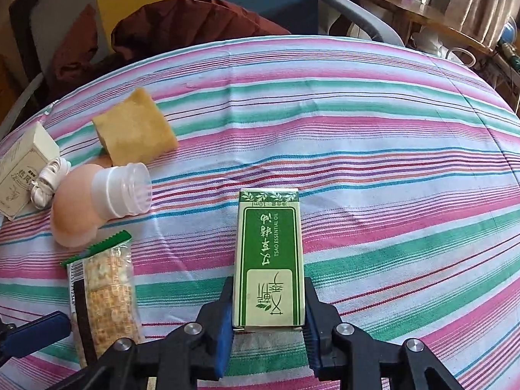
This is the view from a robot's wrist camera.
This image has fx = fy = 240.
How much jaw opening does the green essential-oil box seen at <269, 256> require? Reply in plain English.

Approximately 2.9 cm.

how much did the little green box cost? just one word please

unknown

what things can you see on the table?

there's a green box, a cream box, a peach-coloured bottle with a clear cap, a yellowish folded square, a small white item and a packaged snack-like bar.

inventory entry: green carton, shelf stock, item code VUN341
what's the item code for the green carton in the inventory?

it's VUN341

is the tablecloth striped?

yes, it's striped

